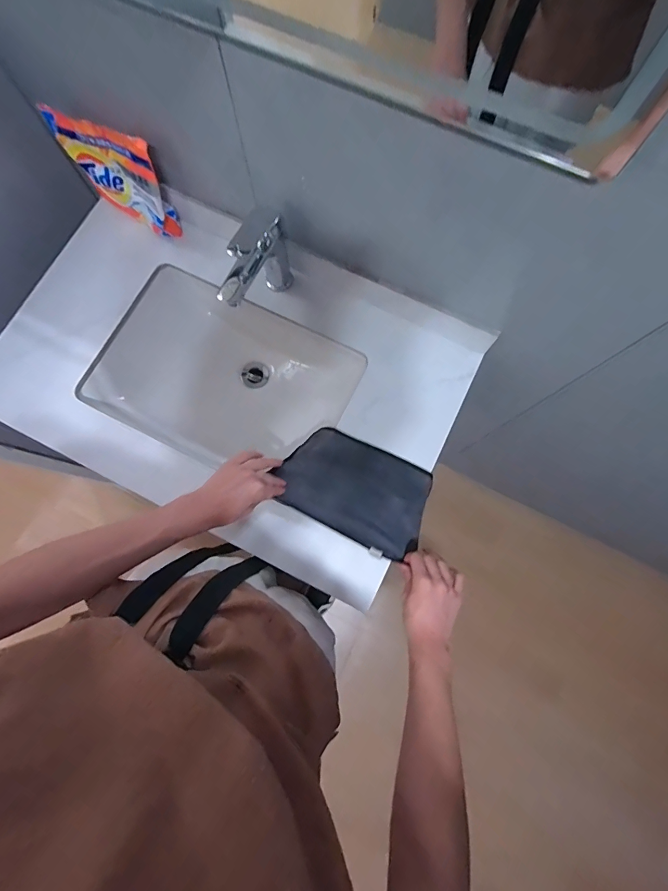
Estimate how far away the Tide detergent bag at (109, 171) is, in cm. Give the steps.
Edge pixels: (38, 105), (181, 235)
Real size ≈ 33.0 cm
Size in pixels = √((181 - 38)² + (235 - 105)²) = 193 px
Focal length ≈ 400 px
Depth = focal length × real size / size in pixels = 400 × 33.0 / 193 = 68.4 cm
